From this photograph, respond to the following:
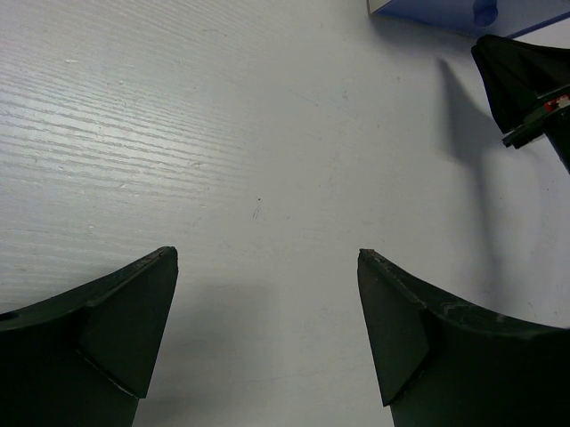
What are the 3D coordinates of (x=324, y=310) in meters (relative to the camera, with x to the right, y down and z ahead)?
(0.034, 0.070, 0.260)

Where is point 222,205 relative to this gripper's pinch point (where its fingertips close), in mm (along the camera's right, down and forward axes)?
(-29, -24, 67)

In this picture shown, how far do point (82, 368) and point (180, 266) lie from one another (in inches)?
4.83

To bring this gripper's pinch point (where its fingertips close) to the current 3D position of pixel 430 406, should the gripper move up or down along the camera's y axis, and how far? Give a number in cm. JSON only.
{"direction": "down", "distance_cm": 2.6}

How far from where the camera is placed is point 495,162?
40.2 cm

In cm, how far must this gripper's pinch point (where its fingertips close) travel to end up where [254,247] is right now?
7.9

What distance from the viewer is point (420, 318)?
81 mm

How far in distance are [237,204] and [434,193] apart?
0.688 ft

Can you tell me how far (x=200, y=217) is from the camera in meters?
0.209

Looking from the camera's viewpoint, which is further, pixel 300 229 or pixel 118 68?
pixel 300 229

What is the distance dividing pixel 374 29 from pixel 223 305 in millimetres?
255

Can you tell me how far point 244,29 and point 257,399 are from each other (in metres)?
0.242

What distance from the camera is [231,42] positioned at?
0.221 metres

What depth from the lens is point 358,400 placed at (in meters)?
0.277

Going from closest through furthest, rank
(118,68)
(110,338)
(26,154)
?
(110,338)
(26,154)
(118,68)

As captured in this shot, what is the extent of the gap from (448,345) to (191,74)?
0.644ft

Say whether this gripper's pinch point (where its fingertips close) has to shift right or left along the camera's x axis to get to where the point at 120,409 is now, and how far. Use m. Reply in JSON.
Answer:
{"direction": "left", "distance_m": 0.040}

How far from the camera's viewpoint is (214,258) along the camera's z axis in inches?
8.39

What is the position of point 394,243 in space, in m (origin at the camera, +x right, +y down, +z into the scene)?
(0.101, 0.023, 0.304)

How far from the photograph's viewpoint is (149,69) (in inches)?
7.62

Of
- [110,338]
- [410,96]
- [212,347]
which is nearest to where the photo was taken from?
[110,338]

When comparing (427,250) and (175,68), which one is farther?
(427,250)

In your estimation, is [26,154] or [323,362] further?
[323,362]

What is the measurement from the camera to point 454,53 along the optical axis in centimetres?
35.9

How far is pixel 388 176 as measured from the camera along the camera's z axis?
0.986 feet

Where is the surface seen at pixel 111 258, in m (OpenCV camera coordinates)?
(-0.087, 0.022, 0.182)

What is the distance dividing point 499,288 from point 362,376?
230mm
